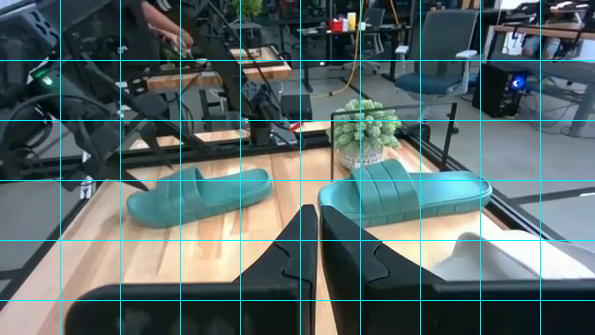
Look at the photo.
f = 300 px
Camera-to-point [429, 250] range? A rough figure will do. 0.38 m
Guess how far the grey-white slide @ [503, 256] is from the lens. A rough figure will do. 0.29 m
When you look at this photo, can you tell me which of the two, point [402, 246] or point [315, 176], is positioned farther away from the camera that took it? point [315, 176]
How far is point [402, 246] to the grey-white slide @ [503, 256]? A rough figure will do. 0.11 m
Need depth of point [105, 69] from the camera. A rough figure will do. 1.65 m
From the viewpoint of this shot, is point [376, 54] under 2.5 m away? no
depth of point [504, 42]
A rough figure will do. 3.43 m
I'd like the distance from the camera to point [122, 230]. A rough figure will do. 0.51 m
